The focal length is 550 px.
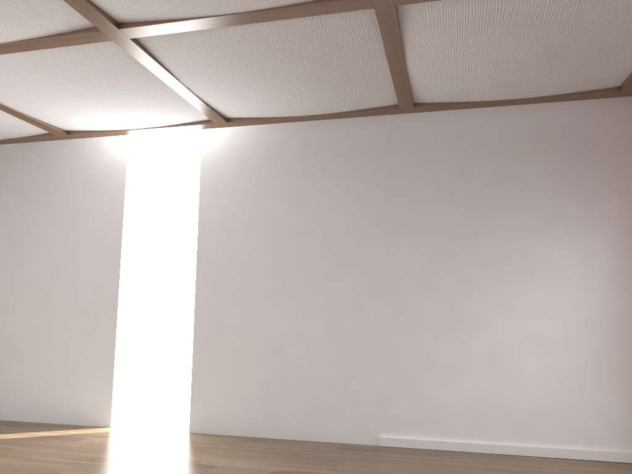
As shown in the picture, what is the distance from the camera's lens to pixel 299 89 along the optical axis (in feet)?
11.2

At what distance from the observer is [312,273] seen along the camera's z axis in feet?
13.9

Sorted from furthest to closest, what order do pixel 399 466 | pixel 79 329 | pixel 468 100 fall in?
pixel 79 329, pixel 468 100, pixel 399 466

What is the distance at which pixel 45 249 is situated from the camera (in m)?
4.85

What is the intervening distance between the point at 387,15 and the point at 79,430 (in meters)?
3.82

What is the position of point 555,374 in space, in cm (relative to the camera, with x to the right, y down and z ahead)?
(163, 94, 372)

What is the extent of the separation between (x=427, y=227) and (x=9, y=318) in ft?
12.2

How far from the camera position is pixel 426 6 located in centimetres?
260

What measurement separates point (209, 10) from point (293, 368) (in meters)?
2.62

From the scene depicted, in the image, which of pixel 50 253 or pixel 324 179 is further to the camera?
pixel 50 253

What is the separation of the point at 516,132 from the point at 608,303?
53.3 inches

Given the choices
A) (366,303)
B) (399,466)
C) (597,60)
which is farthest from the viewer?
(366,303)

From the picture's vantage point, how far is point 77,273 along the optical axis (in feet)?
15.5

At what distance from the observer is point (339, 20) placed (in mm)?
2718

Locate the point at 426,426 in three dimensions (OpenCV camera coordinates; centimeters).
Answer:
(78, 134, 388)

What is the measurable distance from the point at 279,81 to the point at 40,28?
1300 mm

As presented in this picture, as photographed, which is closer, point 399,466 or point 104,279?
point 399,466

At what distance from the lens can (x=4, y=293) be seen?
489cm

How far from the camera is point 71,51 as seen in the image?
306 centimetres

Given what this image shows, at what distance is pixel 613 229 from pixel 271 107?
8.20ft

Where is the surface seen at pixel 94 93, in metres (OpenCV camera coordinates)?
(-1.43, -0.93, 3.53)

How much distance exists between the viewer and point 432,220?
13.4 ft

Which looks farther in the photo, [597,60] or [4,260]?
[4,260]
